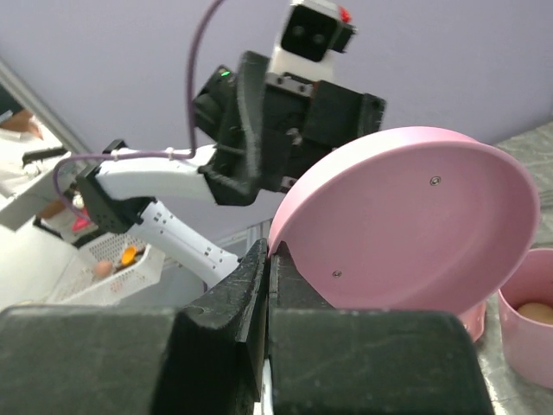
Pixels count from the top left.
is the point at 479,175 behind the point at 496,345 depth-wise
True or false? False.
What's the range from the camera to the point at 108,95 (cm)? 69.4 cm.
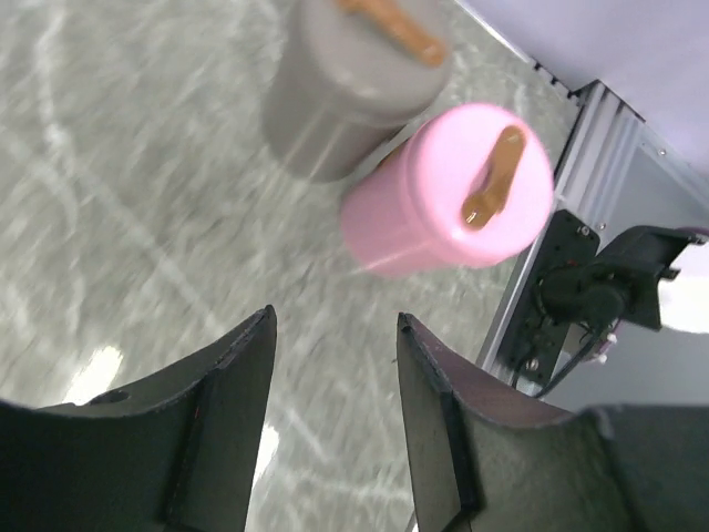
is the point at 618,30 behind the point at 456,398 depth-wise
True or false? True.
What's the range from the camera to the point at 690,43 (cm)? 47.1 cm.
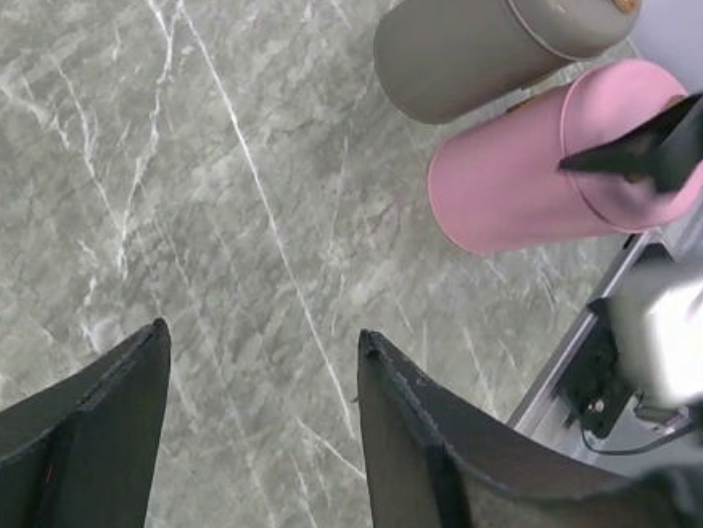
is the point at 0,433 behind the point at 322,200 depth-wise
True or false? False.
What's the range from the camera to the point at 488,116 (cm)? 56.3 cm.
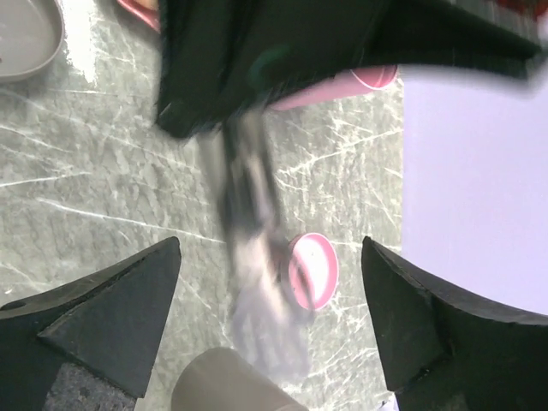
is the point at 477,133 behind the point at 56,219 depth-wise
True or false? True.
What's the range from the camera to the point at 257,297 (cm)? 46.9 cm.
